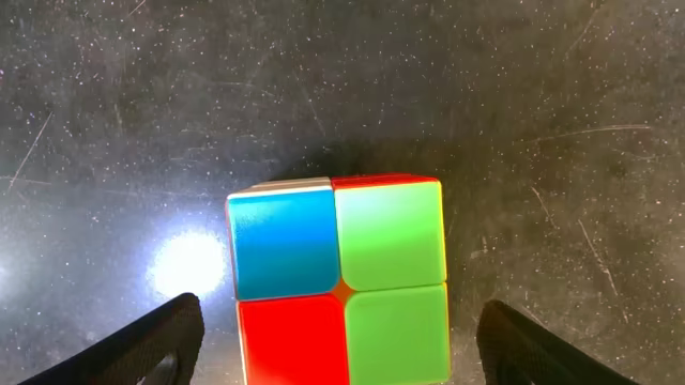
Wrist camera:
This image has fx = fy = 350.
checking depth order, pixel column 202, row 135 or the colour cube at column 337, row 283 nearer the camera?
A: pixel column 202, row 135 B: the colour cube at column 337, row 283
B
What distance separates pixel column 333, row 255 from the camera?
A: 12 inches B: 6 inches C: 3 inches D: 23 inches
C
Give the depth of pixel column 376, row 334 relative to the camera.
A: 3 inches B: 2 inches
A
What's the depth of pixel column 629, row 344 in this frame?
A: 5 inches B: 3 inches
A
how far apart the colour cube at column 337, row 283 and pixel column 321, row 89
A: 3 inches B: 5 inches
A
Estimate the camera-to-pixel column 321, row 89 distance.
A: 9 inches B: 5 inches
B
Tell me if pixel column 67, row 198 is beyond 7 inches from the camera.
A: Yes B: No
B
